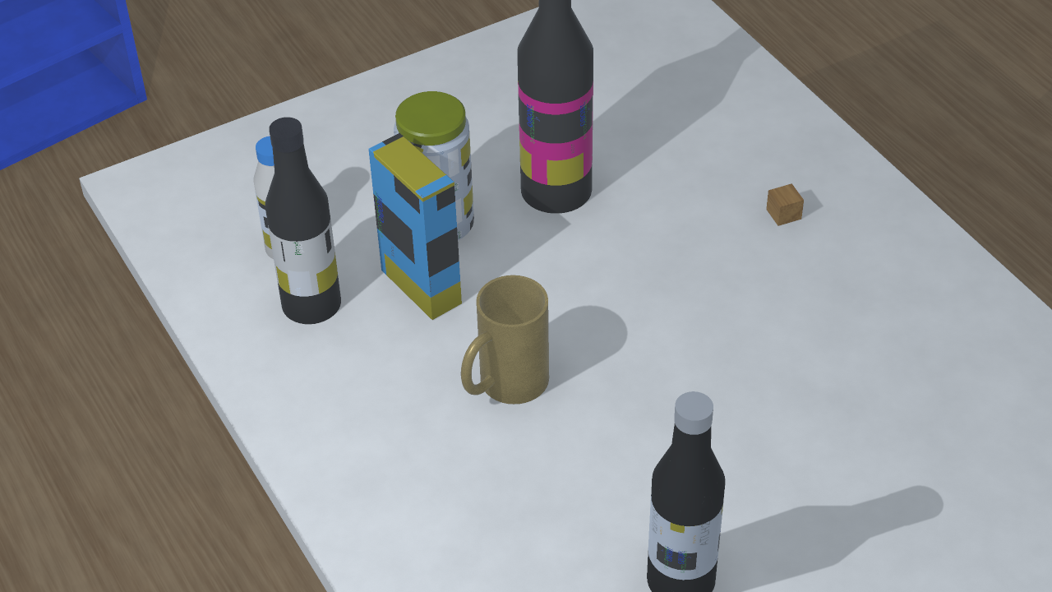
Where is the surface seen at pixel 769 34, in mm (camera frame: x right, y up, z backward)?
(440, 472, -3263)

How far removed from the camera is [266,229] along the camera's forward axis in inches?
72.23

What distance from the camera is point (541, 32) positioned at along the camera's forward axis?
1.757 meters

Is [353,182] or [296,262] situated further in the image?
[353,182]

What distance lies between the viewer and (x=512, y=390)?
1.707m

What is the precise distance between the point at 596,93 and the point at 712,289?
328 millimetres

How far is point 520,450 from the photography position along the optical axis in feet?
5.517

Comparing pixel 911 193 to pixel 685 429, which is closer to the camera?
pixel 685 429

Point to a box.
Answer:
(416, 225)

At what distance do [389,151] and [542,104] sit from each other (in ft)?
0.565

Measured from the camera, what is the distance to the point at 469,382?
1670 millimetres

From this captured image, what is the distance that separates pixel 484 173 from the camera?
194.8 centimetres

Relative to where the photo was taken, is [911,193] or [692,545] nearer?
[692,545]

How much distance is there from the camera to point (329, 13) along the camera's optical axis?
10.918 ft

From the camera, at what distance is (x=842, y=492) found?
64.62 inches

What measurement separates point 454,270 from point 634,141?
1.035ft

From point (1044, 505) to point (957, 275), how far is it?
293 mm

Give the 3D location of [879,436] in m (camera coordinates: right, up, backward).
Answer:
(0.330, -0.131, -1.686)
